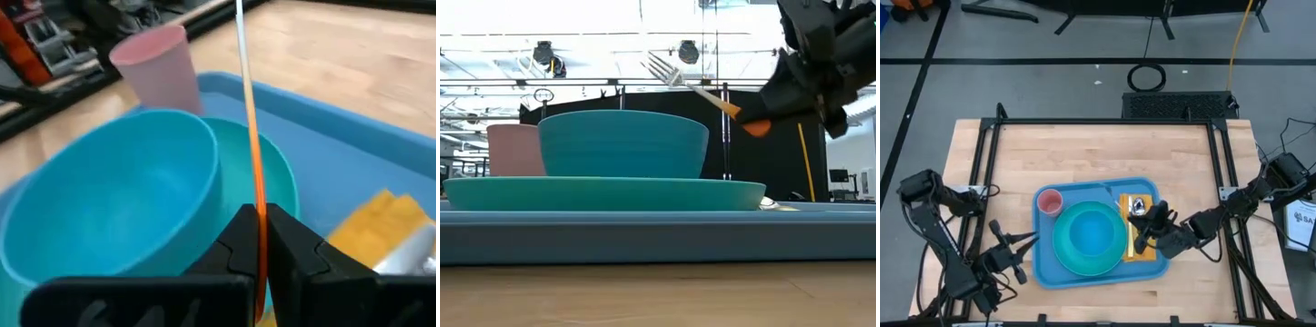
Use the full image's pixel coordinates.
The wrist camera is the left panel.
- Along the viewing direction, how far away is point 426,177? I need it in centimetres. Tell me briefly.
- About 21.5 cm from the camera.
- What's the straight distance from the yellow napkin near 376,223 over to point 390,176? I need it in centimetres. Tell me briefly.
- Just about 5.2 cm.
- Estimate the camera's range to the yellow napkin near 376,223. I need it in centimetres. Tell me briefly.
- Maybe 19.4 cm.
- Point 370,167: less than 40 cm from camera?
- Yes
- quick q: point 26,48 under 100 cm from the cam?
- No
- Distance from point 349,155 to point 370,167? I need it in centimetres. Tell me briefly.
- Just about 2.2 cm.
- Determine the distance from point 155,217 to point 26,48. I need it in centimetres. Tell me briefly.
- 238.0 cm
- Tell me the distance from the camera to point 349,155. I need it in centimetres. Answer in a sentence.
- That's 25.5 cm.
